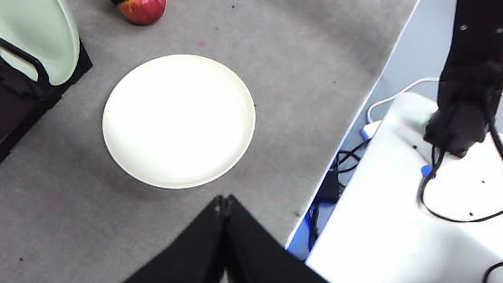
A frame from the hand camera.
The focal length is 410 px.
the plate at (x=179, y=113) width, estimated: 20.4 cm.
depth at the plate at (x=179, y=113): 56.4 cm.
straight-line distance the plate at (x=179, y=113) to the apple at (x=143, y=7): 16.8 cm.
